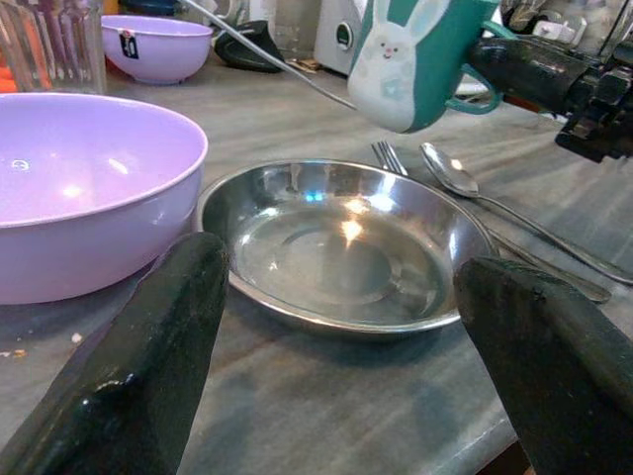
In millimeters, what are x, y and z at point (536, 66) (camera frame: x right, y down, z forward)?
(120, -95, 219)

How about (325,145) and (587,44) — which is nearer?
(325,145)

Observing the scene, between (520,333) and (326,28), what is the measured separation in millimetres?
675

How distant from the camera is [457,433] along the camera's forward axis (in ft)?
0.522

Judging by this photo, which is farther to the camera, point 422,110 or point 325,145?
point 325,145

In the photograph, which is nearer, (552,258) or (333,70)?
(552,258)

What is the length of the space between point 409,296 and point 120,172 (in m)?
0.181

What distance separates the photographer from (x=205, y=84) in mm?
527

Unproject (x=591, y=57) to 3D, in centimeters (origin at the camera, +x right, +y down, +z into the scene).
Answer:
(14.5, -9.6, 21.1)

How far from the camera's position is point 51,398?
0.054m

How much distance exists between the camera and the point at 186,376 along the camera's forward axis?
7.0 centimetres

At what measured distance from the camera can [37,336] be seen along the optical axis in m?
0.169

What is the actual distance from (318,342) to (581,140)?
0.590 ft

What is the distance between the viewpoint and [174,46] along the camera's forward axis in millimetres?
457

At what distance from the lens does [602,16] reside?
0.755 meters

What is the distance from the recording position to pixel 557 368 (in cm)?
6.6

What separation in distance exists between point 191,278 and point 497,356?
2.50 inches

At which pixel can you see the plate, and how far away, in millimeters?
(346, 248), 245 millimeters
